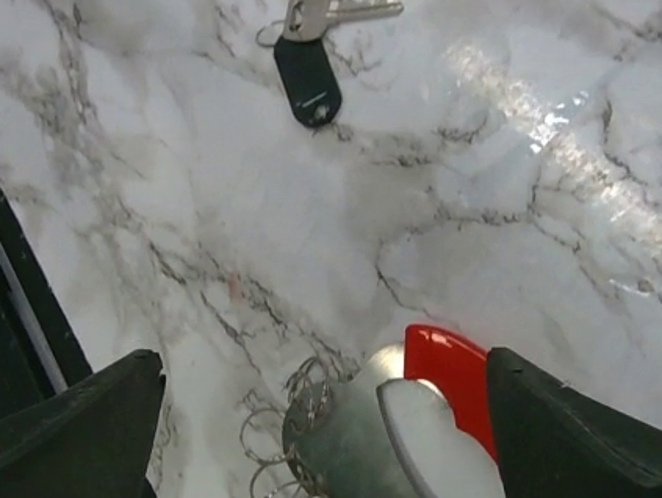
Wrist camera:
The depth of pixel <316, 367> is 9.6 in.
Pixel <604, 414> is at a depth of 3.8 in.
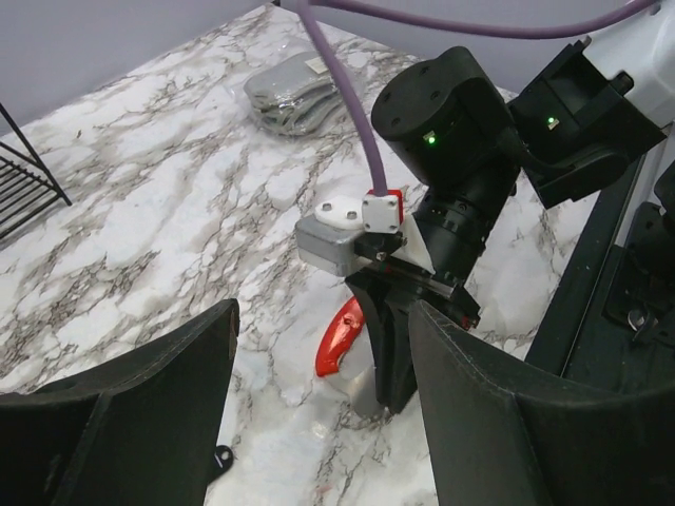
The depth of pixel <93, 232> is 18.3 in.
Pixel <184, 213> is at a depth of 19.2 in.
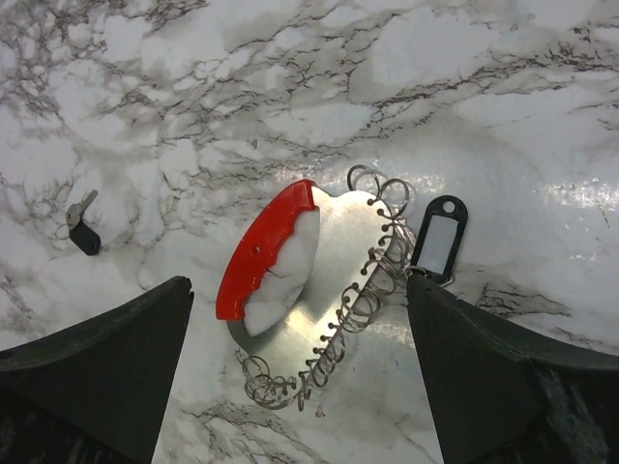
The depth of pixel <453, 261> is 7.9 in.
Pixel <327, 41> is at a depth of 9.3 in.
